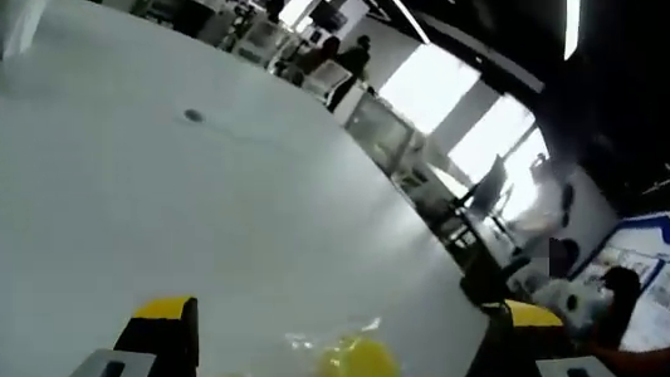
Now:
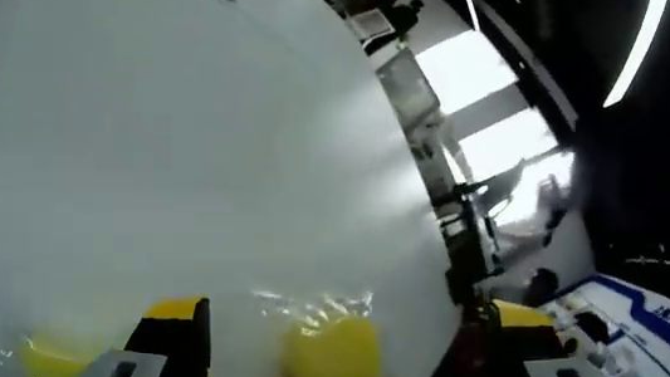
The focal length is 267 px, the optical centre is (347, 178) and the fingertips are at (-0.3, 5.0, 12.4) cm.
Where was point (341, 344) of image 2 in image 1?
[358, 363]
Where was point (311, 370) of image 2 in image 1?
out of view
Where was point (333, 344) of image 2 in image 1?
[352, 364]
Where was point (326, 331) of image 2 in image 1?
[344, 354]
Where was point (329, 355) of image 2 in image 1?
[351, 373]
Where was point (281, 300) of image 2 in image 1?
[306, 339]
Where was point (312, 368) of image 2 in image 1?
out of view
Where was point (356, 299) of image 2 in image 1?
[367, 326]
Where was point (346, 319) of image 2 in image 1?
[358, 342]
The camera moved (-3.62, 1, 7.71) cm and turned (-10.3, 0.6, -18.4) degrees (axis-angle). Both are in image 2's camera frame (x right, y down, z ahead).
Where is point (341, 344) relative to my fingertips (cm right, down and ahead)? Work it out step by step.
Same point in image 1: (358, 363)
Lens distortion: too large to triangulate
Depth ≈ 16.1 cm
Right of the camera ≈ -0.5 cm
Down from the camera ≈ 11.6 cm
From the fingertips = (right, down, depth) − fingertips = (-0.5, 11.6, 16.1) − (-0.3, 5.0, 12.4) = (-0.2, 6.6, 3.7) cm
Is that point where the fingertips would close? no
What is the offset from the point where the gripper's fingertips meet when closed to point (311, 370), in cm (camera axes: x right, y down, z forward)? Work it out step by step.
Same point in image 1: out of view, so can't triangulate
Depth ≈ 13.5 cm
Right of the camera ≈ -2.3 cm
Down from the camera ≈ 12.0 cm
From the fingertips = (right, down, depth) − fingertips = (-2.3, 12.0, 13.5) − (-0.3, 5.0, 12.4) = (-2.0, 7.0, 1.1) cm
Is that point where the fingertips would close? no
